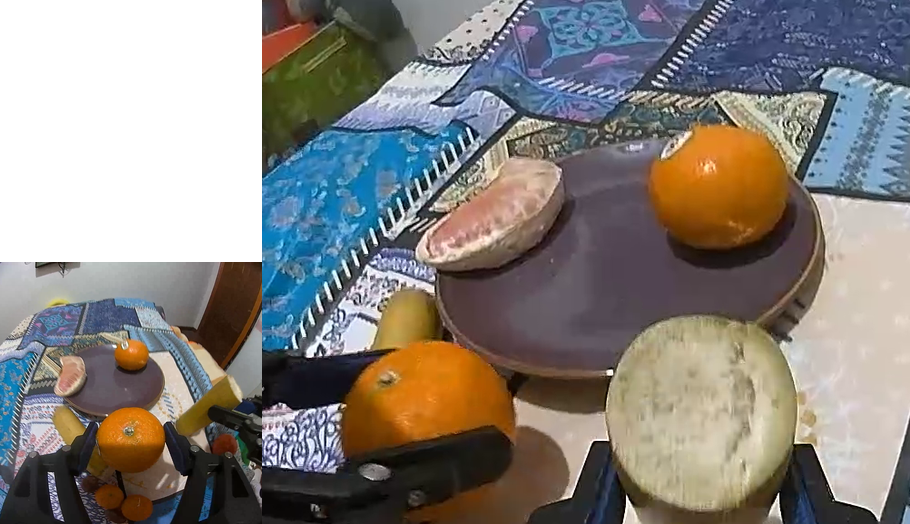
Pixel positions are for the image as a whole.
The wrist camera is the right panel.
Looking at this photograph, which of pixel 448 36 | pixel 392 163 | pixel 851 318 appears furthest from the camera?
pixel 448 36

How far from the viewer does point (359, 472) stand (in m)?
0.124

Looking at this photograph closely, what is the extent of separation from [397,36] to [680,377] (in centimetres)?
174.1

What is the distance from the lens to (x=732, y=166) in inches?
9.57

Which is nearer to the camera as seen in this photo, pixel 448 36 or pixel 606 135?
pixel 606 135

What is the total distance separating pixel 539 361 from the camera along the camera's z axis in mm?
225

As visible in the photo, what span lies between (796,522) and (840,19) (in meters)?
0.443

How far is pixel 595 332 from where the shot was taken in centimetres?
25.1

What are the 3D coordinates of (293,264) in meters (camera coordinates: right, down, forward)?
(-0.221, -0.004, 0.380)

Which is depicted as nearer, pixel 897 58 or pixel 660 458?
pixel 660 458

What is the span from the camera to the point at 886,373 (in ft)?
0.640

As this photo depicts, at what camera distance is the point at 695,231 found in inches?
10.03

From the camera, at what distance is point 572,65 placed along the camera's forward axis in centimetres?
48.7

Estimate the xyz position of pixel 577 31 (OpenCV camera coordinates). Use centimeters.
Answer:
(-1.6, -22.6, 51.8)

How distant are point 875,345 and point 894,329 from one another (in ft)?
0.040

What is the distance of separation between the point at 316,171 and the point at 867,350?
0.449 meters

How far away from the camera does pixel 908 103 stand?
1.087ft

